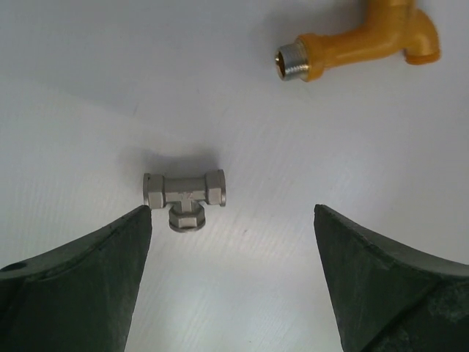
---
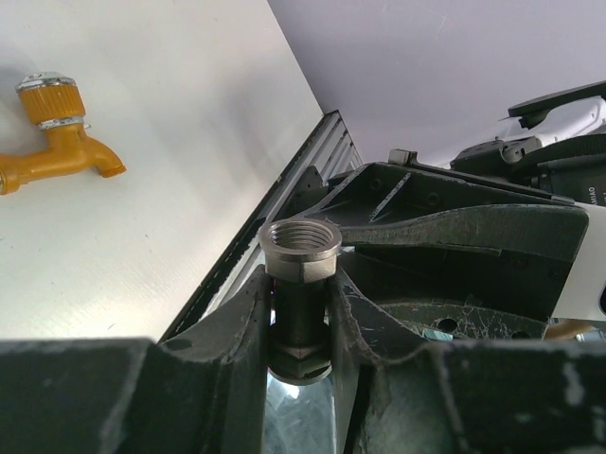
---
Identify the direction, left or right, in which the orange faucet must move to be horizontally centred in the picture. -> Right.
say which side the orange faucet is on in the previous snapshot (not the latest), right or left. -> Right.
